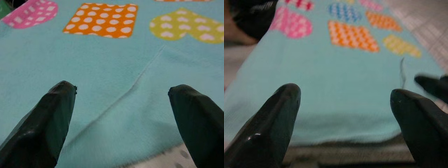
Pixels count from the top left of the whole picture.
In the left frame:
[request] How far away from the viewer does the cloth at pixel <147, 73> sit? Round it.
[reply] 18 centimetres.
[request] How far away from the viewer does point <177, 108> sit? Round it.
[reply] 9 centimetres.
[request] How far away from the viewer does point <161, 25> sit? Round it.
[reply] 26 centimetres.
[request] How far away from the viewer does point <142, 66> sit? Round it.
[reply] 19 centimetres.
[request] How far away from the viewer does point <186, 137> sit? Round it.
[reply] 8 centimetres.
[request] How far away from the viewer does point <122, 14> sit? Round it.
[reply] 29 centimetres.
